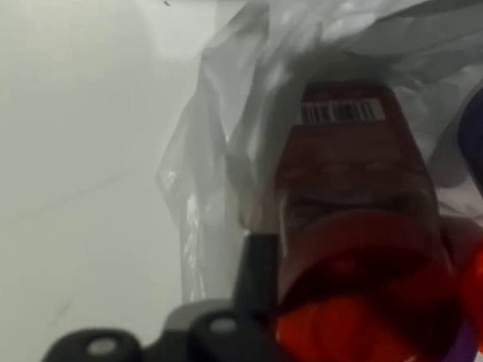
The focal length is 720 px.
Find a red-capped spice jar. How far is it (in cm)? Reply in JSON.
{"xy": [370, 320], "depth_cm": 17.5}
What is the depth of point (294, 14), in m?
0.216
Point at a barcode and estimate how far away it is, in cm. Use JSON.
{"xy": [343, 110], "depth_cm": 22.7}
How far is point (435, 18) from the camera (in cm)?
23.0
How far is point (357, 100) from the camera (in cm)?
23.2
